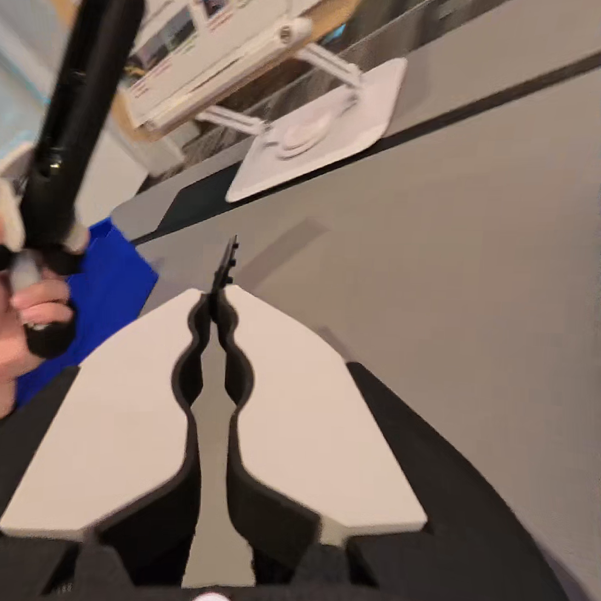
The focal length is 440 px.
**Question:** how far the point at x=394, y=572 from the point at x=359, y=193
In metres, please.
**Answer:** About 0.398 metres

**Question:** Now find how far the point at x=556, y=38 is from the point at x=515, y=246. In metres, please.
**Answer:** About 0.225 metres

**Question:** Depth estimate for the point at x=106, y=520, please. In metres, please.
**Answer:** About 0.059 metres

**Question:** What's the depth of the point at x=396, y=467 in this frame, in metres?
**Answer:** About 0.077 metres

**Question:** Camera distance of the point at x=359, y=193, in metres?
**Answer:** About 0.434 metres

